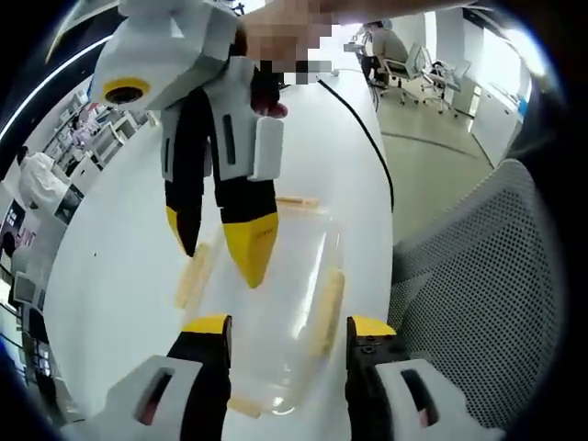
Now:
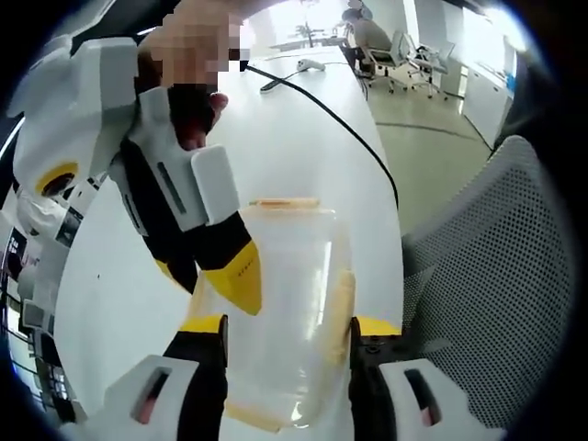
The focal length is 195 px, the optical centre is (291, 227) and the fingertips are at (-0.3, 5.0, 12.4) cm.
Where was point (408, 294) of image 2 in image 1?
[394, 300]
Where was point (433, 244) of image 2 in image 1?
[423, 254]
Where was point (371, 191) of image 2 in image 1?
[373, 198]
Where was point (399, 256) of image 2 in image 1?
[388, 263]
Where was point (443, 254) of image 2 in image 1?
[431, 264]
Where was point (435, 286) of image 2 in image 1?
[424, 293]
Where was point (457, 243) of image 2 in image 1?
[445, 255]
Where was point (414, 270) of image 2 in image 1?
[403, 278]
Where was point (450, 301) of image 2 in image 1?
[436, 310]
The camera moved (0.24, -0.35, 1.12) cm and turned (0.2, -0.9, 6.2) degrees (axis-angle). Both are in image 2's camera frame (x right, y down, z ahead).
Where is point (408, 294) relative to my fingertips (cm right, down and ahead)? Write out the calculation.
Same point in image 1: (394, 300)
Lens distortion: too large to triangulate
Estimated depth ≈ 19.4 cm
Right of the camera ≈ 14.1 cm
Down from the camera ≈ 8.1 cm
Offset = (right, down, depth) - fingertips = (14.1, 8.1, 19.4) - (-0.3, 5.0, 12.4) = (14.4, 3.1, 7.0) cm
If I closed now, would that point be between the fingertips? no
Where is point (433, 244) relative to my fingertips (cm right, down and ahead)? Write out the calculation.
Same point in image 1: (423, 254)
Lens distortion: too large to triangulate
Estimated depth ≈ 16.0 cm
Right of the camera ≈ 14.5 cm
Down from the camera ≈ 1.8 cm
Offset = (right, down, depth) - fingertips = (14.5, 1.8, 16.0) - (-0.3, 5.0, 12.4) = (14.8, -3.2, 3.6) cm
If I closed now, would that point be between the fingertips? no
